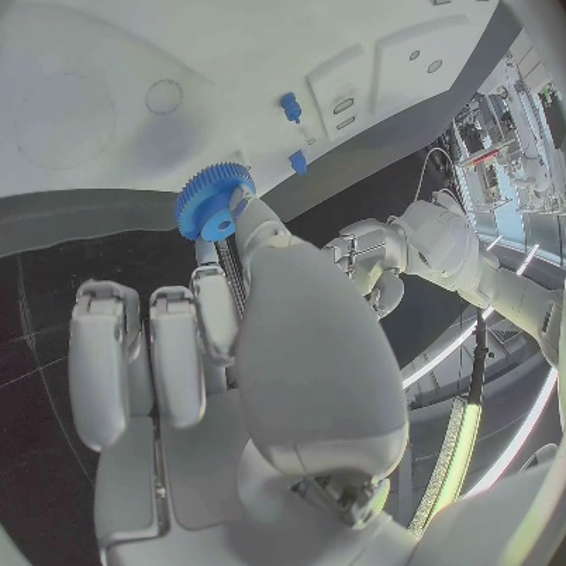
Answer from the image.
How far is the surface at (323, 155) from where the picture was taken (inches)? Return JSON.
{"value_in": 12.0}

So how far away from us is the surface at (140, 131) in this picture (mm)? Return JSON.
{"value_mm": 96}

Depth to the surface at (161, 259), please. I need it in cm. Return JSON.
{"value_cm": 69.9}

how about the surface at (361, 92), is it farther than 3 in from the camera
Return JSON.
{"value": true}

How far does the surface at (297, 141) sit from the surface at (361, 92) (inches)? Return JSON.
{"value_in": 3.8}

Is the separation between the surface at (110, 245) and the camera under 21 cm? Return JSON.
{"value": false}

